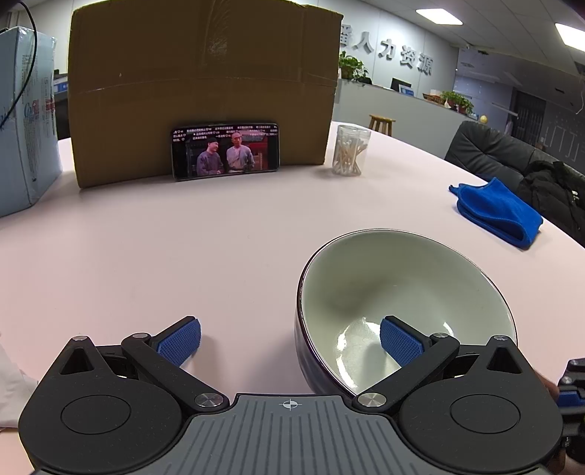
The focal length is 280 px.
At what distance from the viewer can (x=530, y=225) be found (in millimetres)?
357

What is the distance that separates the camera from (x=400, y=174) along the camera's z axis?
1.728 feet

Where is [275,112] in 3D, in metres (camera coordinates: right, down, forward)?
(-0.028, -0.201, 0.416)

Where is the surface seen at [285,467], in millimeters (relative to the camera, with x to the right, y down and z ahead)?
(-1, 42, 38)

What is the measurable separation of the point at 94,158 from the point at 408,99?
3528 millimetres

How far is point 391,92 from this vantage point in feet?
9.414

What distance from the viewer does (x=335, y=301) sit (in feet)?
0.499

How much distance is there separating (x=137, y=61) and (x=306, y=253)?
1.139 ft

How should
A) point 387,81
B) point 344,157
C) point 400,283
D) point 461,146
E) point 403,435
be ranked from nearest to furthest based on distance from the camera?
point 403,435, point 400,283, point 344,157, point 461,146, point 387,81

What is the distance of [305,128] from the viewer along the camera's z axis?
0.450m

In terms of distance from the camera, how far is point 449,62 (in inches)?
172.27

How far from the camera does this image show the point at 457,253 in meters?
0.145

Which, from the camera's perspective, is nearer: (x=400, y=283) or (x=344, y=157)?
(x=400, y=283)

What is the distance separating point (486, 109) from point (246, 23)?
669.9 cm

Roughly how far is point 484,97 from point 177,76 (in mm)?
6832

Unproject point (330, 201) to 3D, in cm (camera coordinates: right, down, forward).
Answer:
(4.9, -4.8, 35.8)

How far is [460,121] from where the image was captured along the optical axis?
10.340ft

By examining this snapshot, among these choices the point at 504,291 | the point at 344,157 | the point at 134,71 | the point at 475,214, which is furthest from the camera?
the point at 344,157

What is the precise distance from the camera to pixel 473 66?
166.75 inches

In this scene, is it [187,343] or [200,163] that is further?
[200,163]

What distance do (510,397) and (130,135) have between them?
1.486 ft

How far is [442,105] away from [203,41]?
4151mm

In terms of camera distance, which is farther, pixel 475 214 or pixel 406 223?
pixel 475 214
